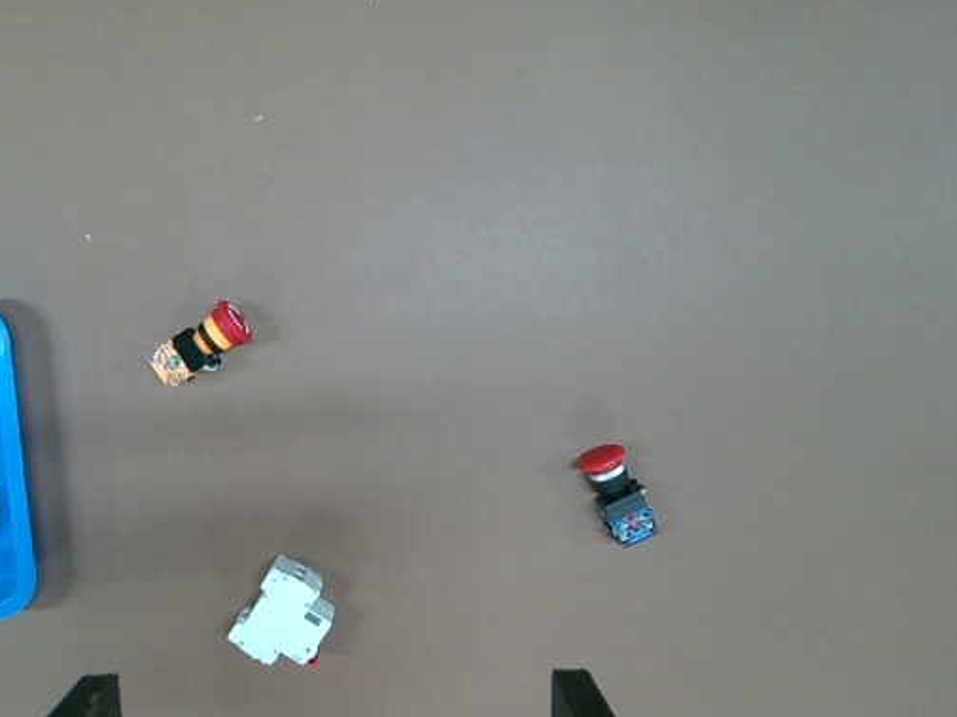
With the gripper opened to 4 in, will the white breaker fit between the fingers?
yes
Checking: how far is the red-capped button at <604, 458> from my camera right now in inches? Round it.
22 in
